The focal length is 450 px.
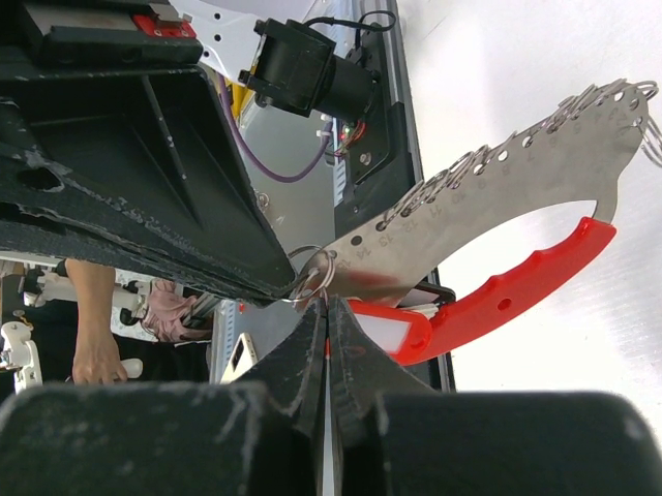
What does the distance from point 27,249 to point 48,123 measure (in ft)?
0.12

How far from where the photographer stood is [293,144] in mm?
706

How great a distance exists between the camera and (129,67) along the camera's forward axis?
0.13 meters

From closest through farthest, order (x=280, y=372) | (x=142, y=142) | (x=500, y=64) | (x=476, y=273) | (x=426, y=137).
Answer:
(x=280, y=372) < (x=142, y=142) < (x=476, y=273) < (x=500, y=64) < (x=426, y=137)

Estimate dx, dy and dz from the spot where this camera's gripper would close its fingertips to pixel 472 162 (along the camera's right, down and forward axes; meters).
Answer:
(0.050, -0.049, 0.005)

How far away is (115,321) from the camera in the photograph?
1.07 metres

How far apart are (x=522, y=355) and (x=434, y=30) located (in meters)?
0.33

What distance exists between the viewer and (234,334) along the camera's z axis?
0.77 m

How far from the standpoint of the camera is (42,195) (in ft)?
0.36

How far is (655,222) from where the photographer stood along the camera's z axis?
0.777ft

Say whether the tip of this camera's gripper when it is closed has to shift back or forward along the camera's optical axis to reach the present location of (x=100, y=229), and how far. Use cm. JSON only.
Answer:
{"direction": "back", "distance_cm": 2.8}

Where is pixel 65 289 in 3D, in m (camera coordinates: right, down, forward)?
(-0.569, 0.090, 0.952)

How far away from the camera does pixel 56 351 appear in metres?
0.85

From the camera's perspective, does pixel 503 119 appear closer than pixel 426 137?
Yes

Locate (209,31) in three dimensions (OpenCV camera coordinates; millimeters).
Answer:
(-116, -207, 427)

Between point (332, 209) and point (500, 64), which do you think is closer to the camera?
point (500, 64)

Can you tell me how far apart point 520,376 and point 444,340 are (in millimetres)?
125

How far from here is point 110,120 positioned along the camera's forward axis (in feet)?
0.44

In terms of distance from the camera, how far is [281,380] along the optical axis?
79 millimetres

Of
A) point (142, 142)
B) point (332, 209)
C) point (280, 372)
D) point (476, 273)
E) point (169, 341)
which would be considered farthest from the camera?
point (169, 341)

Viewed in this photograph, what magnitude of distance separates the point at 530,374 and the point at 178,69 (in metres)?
0.26

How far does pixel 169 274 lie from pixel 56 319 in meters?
0.94

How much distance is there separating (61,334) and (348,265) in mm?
929

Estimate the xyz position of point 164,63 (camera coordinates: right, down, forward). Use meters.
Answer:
(-0.050, -0.056, 0.135)

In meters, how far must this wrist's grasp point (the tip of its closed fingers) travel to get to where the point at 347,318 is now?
0.03

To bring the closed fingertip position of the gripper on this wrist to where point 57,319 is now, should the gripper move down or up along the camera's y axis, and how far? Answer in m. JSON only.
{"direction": "down", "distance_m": 0.129}

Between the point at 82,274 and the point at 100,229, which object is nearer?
the point at 100,229
